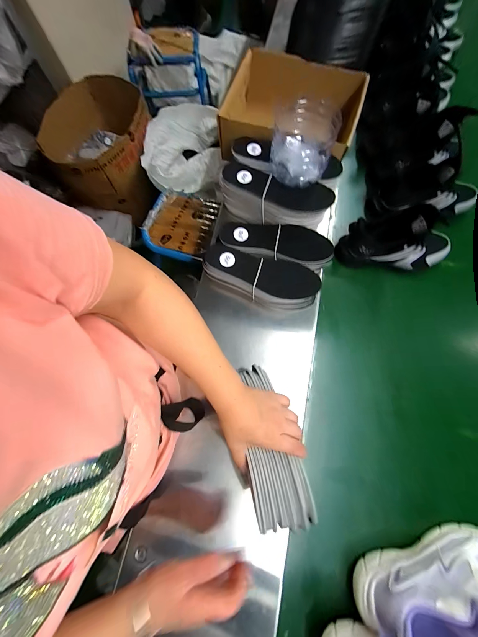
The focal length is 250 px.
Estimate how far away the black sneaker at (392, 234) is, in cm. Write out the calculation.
Edges: (337, 260), (447, 237)
Real span across the view ≈ 22.0 cm
Apparent span = sqrt((447 - 337)^2 + (260 - 237)^2) = 112 px
Distance = focal length * real span / apparent span = 250 * 22.0 / 112 = 49.1 cm
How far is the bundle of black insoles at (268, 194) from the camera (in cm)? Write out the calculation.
Edges: (219, 177), (330, 208)
Real span across the view ≈ 23.0 cm
Apparent span = sqrt((330 - 219)^2 + (208 - 177)^2) = 115 px
Distance = focal length * real span / apparent span = 250 * 23.0 / 115 = 50.0 cm
